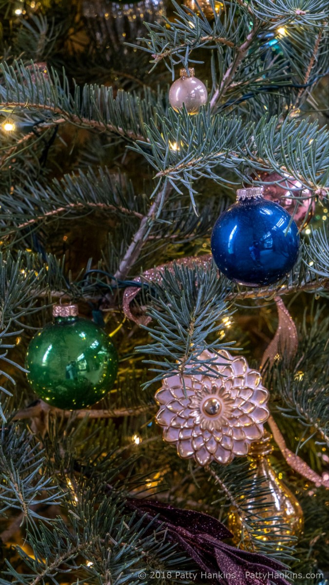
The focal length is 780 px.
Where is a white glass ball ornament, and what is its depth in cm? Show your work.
Position in the image: (188, 92)
Endpoints: (185, 69), (189, 113)
Size in the image = √((189 - 185)² + (113 - 69)²) = 44 px
True size ≈ 3.4 cm
Distance = focal length × true size / size in the image = 780 × 3.4 / 44 = 60.3 cm
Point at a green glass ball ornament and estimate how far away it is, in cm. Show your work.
Position in the image: (70, 360)
Endpoints: (65, 304), (75, 409)
Size in the image = √((75 - 65)² + (409 - 304)²) = 105 px
True size ≈ 8.7 cm
Distance = focal length × true size / size in the image = 780 × 8.7 / 105 = 64.6 cm
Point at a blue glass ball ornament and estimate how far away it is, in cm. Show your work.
Position in the image: (255, 240)
Endpoints: (247, 189), (261, 284)
Size in the image = √((261 - 247)² + (284 - 189)²) = 96 px
True size ≈ 7.0 cm
Distance = focal length × true size / size in the image = 780 × 7.0 / 96 = 56.9 cm
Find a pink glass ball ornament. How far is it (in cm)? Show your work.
Position in the image: (286, 198)
Endpoints: (260, 172), (312, 217)
Size in the image = √((312 - 260)² + (217 - 172)²) = 69 px
True size ≈ 6.0 cm
Distance = focal length × true size / size in the image = 780 × 6.0 / 69 = 67.8 cm
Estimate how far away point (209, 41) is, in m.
0.60
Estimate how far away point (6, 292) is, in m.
0.59
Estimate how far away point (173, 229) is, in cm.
74.3
